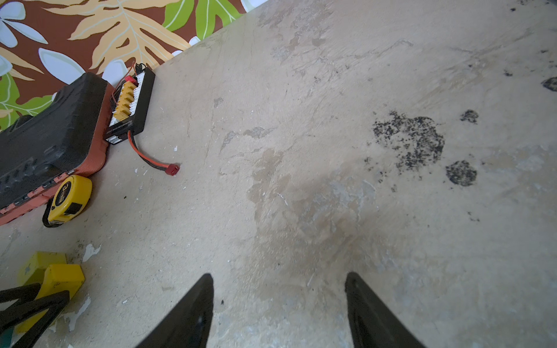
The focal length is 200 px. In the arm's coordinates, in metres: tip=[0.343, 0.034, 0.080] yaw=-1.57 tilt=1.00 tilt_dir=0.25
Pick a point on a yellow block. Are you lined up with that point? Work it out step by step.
Yellow block: pixel (64, 277)
Going straight down, the gripper lands at: (308, 284)
Gap right in the image: about -0.279 m
Gap up in the image: about 0.008 m
Image right, in the arm's axes = (cos(yaw), sin(yaw)) = (cos(-1.57), sin(-1.57)) = (0.001, -1.000)
Image up, in the arm's axes = (-sin(yaw), cos(yaw)) = (1.000, 0.001)
Move = gap right * image right + gap up * image up = -0.279 * (0.001, -1.000) + 0.008 * (1.000, 0.001) = (0.008, 0.279) m
Goal = tip + move = (0.343, 0.034) + (0.008, 0.279) = (0.351, 0.313) m
Length of the move = sqrt(0.008^2 + 0.279^2) = 0.279 m
Lined up (within 0.02 m)? 0.279 >= 0.02, so no
